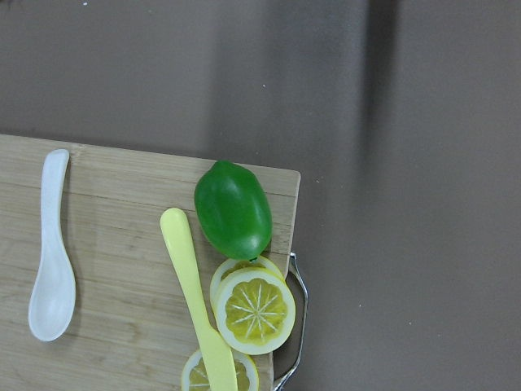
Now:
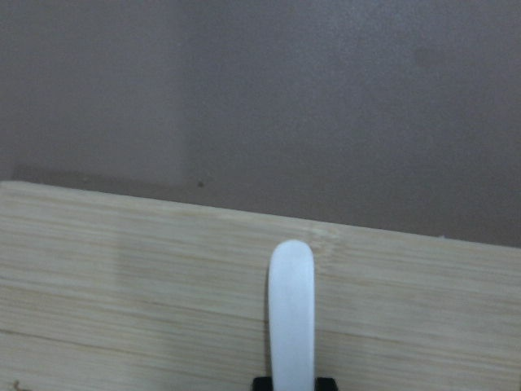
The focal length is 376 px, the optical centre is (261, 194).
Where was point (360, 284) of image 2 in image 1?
[91, 170]
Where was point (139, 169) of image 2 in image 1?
[5, 123]
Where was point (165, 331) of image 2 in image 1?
[3, 195]
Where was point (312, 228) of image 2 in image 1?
[72, 144]
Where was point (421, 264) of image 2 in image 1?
[119, 160]
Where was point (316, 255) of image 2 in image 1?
[72, 156]
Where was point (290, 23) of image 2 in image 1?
[78, 51]
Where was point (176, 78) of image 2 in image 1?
[24, 78]
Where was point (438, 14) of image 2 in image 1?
[145, 45]
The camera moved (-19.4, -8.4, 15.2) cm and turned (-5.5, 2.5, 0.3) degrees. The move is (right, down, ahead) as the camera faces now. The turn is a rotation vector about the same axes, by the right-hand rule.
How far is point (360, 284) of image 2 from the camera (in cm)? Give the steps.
In image 1: (91, 170)
Lens distortion: small
Corrected for the turn = (91, 170) rotated by (5.5, -2.5, -0.3) degrees = (69, 133)
Shift in x = 69 − 360 = -291 px
Pixels from centre = 69 − 261 = -192 px
Depth = (focal length × move right − pixels from centre × move ahead) / shift = (376 × (-19.4) − (-192) × 15.2) / (-291) = (-7294.4 − (-2918.4)) / (-291) = -4376 / (-291) = 15.0 cm
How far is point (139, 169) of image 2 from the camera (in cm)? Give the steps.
In image 1: (5, 123)
Lens distortion: small
Corrected for the turn = (5, 123) rotated by (5.5, -2.5, -0.3) degrees = (-27, 83)
Shift in x = -27 − 139 = -166 px
Pixels from centre = -27 − 261 = -288 px
Depth = (focal length × move right − pixels from centre × move ahead) / shift = (376 × (-19.4) − (-288) × 15.2) / (-166) = (-7294.4 − (-4377.6)) / (-166) = -2916.8 / (-166) = 17.6 cm
